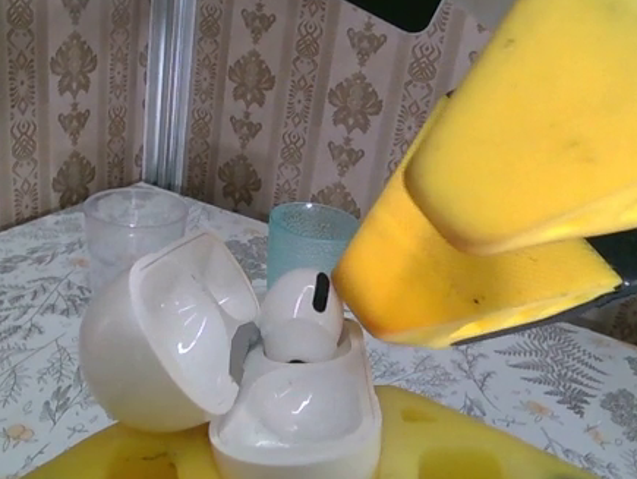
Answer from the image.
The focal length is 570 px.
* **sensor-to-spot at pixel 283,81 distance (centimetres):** 69.5
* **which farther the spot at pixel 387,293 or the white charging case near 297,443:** spot at pixel 387,293
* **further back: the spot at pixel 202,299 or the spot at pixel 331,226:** spot at pixel 331,226
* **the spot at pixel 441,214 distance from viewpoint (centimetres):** 7.2
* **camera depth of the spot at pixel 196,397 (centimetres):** 6.3
